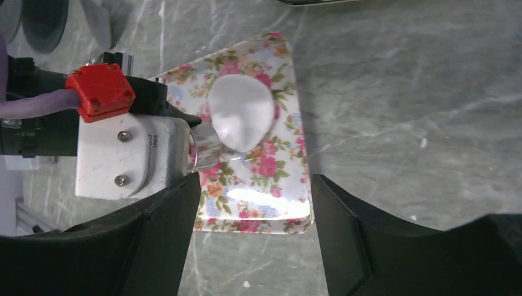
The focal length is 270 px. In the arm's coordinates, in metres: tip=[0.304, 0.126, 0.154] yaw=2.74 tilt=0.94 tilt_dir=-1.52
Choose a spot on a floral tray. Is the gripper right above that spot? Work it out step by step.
Floral tray: pixel (256, 197)
Spot straight below the gripper: (334, 157)
Gap right in the picture ≈ -0.091 m
Gap up in the picture ≈ -0.051 m
Picture right, in the arm's axes = (cos(yaw), sin(yaw)) = (cos(2.74), sin(2.74)) = (-0.920, 0.391)
Picture up, in the arm's axes = (-sin(yaw), cos(yaw)) = (-0.391, -0.920)
Move = gap right × picture right + gap up × picture up = -0.091 × (-0.920, 0.391) + (-0.051) × (-0.391, -0.920) = (0.104, 0.011) m
Goal = tip + move = (0.304, 0.126) + (0.104, 0.011) = (0.408, 0.137) m
Length of the move = √(0.104² + 0.011²) = 0.105 m
Lined up (within 0.02 m)? 0.105 ≥ 0.02, so no
